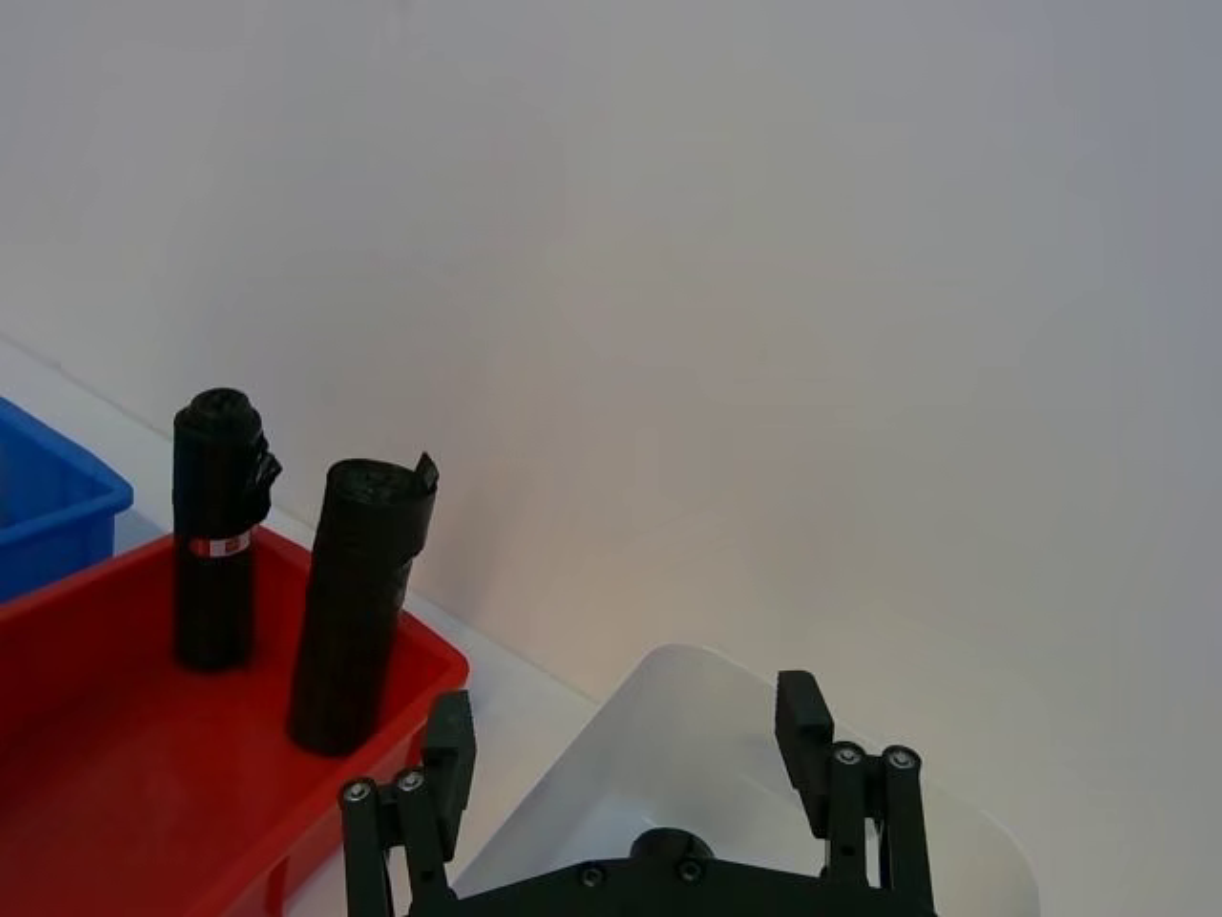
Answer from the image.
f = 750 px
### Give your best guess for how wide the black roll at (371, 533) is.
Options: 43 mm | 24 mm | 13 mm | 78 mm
43 mm

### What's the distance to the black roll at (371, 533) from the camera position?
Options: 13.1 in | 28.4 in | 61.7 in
13.1 in

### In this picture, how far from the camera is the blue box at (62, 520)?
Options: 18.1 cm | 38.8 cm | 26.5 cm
38.8 cm

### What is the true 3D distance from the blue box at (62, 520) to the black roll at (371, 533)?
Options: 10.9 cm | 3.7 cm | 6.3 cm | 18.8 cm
18.8 cm

